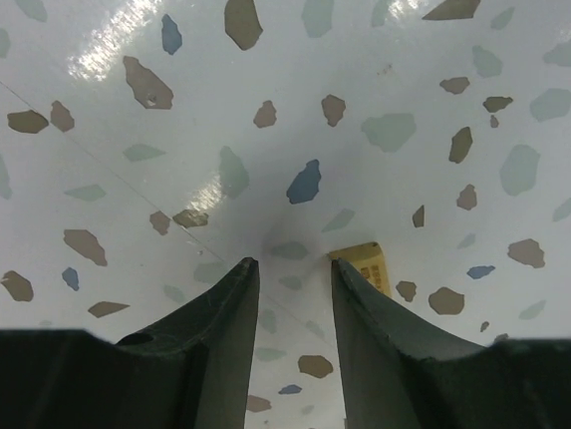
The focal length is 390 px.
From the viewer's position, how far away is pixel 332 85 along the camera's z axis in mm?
138

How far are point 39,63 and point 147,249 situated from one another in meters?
0.077

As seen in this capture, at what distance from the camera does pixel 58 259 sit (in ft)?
0.547

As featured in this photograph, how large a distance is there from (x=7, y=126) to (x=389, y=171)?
0.141m

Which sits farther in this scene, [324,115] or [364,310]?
[324,115]

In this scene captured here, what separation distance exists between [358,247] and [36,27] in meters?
0.139

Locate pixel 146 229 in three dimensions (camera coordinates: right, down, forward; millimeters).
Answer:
(-56, 6, 161)

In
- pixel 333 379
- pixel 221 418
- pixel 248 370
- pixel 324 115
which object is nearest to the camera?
pixel 221 418

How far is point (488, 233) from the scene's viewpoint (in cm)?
16.4

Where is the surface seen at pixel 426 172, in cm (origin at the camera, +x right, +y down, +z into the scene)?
(5.5, -1.7, 15.2)

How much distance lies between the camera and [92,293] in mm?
174

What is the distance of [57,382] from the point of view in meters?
0.032

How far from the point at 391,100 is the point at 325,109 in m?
0.024

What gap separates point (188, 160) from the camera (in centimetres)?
14.9

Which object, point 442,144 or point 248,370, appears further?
point 442,144

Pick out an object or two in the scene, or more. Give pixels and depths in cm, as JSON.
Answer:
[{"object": "tiny tan cube", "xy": [369, 261], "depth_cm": 15.6}]

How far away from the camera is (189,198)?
156 millimetres

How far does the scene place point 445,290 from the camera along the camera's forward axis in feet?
0.578
